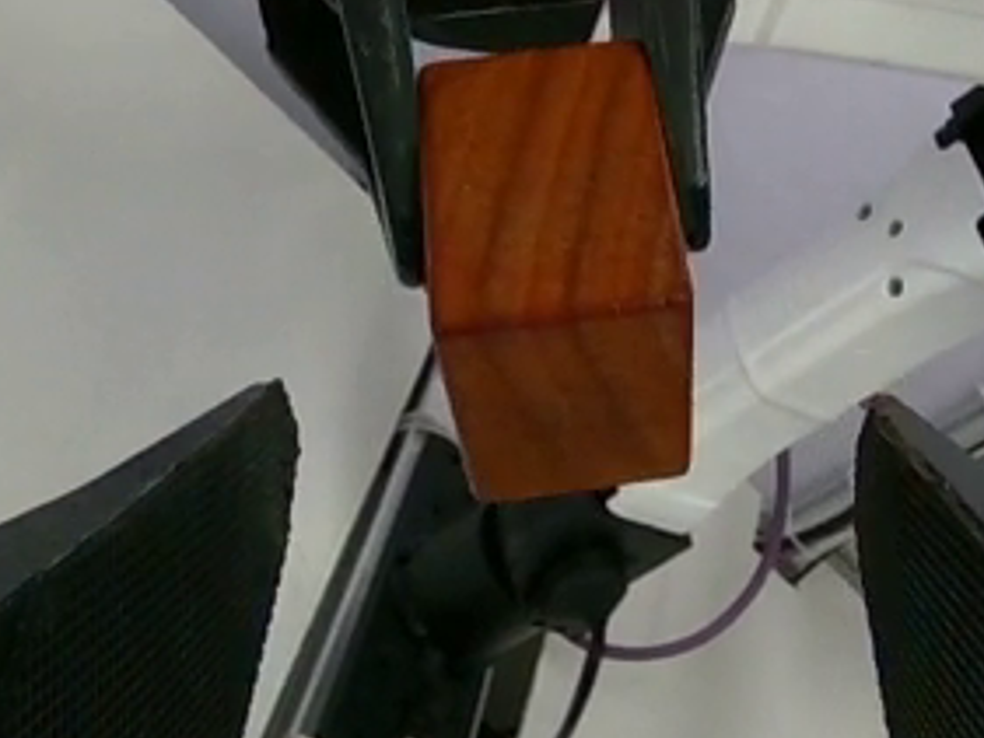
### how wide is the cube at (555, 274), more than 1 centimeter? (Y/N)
Y

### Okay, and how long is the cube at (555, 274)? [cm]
5.7 centimeters

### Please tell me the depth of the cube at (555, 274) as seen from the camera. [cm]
15.6 centimeters

